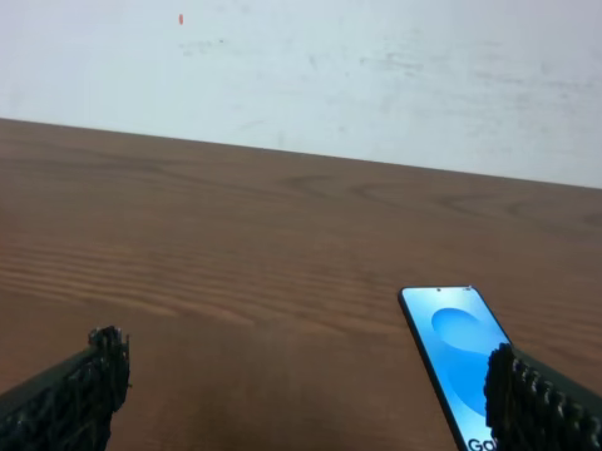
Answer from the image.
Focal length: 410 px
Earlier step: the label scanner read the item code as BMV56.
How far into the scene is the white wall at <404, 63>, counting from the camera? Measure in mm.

About 542 millimetres from the camera.

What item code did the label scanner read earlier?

BMV56

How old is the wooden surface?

Can't tell from the photo

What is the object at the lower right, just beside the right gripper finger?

A flat blue rectangular item with black edges

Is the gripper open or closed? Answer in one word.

Open

